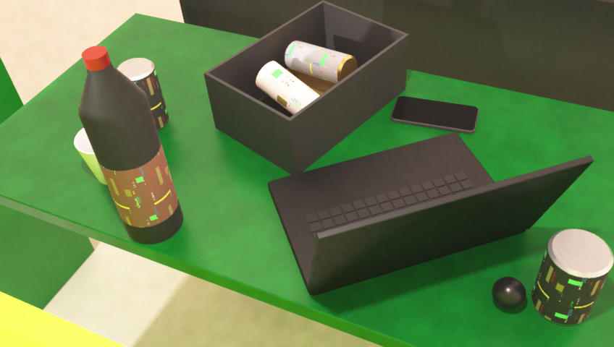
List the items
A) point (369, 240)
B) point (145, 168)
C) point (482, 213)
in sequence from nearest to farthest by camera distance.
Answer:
point (369, 240) < point (482, 213) < point (145, 168)

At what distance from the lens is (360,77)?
1.01 meters

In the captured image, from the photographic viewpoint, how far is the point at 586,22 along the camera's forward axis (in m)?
1.17

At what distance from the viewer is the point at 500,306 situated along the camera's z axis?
0.79 m

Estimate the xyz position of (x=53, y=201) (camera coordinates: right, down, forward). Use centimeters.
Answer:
(-41.3, 4.5, 100.1)

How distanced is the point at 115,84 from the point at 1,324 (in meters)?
0.40

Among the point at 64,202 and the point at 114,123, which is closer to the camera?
the point at 114,123

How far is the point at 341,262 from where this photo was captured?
0.74 meters

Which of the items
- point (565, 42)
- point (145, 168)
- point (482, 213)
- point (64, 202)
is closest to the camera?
point (482, 213)

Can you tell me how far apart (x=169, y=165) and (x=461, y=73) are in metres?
0.69

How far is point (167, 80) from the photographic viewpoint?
48.15 inches

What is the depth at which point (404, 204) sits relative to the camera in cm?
93.2

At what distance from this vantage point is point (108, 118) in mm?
758

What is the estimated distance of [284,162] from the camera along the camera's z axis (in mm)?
1003

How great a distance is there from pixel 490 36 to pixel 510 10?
0.235 feet

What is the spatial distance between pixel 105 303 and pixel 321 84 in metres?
1.12

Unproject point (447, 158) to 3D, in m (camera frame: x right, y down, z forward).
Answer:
(0.228, -0.024, 0.999)

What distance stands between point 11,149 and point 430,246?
76.4 centimetres

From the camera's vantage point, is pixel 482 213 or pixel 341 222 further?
pixel 341 222

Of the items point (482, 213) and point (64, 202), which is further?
point (64, 202)

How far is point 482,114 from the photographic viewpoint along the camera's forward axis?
1.09 m

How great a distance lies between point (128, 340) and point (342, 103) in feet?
3.74

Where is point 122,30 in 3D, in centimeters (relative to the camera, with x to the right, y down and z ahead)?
(-41.1, -32.1, 137.2)
